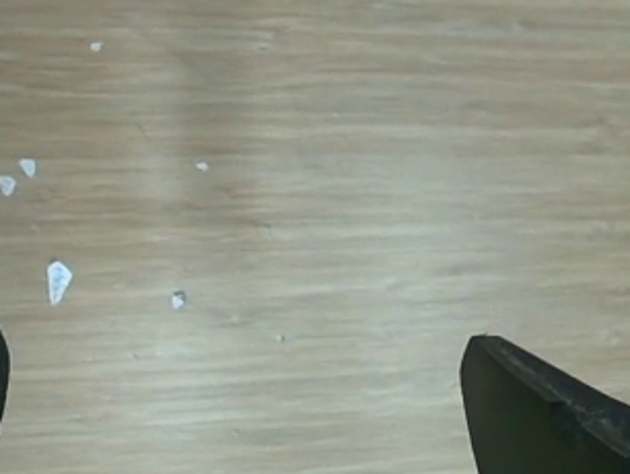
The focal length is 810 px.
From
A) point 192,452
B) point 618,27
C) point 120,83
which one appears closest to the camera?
point 120,83

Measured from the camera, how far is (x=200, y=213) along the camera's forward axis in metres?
0.316

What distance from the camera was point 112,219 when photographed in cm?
30.8

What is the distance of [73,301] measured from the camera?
308 mm

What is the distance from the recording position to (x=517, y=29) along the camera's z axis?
0.340 m

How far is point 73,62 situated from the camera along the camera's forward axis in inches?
11.67

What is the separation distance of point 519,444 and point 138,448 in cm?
23.1

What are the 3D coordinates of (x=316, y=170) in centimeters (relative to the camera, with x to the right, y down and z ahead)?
(0.0, -2.7, 32.6)

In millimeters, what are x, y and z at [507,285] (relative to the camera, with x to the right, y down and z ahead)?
(82, 21, 355)

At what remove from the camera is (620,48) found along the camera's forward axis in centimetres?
35.4

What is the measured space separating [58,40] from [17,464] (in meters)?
0.165

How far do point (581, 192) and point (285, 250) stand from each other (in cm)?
13.3

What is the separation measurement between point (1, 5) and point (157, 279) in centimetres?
11.7

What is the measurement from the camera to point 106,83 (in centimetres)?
30.0

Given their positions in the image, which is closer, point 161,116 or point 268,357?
point 161,116

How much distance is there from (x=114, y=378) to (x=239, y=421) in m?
0.055

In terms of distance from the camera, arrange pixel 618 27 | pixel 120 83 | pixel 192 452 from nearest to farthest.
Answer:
pixel 120 83, pixel 192 452, pixel 618 27

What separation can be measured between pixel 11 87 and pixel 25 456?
14.3cm

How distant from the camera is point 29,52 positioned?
0.292 meters

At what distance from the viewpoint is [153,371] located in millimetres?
320

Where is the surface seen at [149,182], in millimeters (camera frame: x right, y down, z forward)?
(-64, -21, 309)

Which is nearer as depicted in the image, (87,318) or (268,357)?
(87,318)
